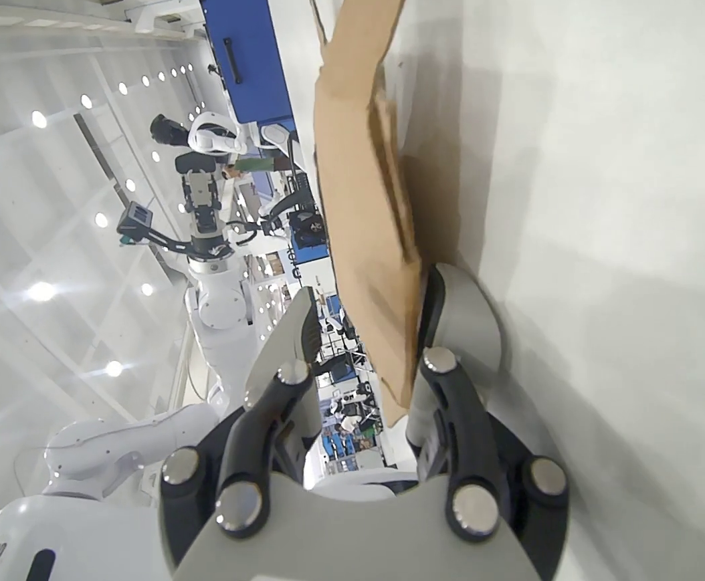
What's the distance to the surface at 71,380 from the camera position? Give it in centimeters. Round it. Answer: 425 centimeters
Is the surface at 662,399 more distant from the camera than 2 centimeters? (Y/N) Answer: Y
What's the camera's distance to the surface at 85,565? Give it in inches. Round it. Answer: 14 inches
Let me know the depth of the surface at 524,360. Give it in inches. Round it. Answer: 3 inches
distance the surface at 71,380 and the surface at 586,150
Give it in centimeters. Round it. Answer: 581 centimeters
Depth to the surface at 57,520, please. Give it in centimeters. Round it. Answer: 39 centimeters
